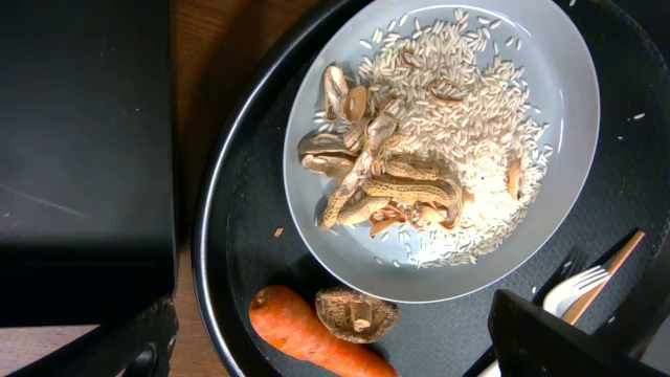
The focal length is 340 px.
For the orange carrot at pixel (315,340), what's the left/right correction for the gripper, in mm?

Approximately 13 mm left.

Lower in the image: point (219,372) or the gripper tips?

Point (219,372) is lower in the image.

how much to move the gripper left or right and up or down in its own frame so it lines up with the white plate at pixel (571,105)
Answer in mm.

Shift 142 mm right and 29 mm up.

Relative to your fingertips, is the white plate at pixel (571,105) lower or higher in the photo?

The white plate at pixel (571,105) is higher in the photo.

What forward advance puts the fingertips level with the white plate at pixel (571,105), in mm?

135 mm in the pointing direction.

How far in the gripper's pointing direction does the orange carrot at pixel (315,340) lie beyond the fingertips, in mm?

79 mm forward.

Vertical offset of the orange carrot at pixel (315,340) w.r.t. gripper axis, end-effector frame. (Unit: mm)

About 107 mm down.

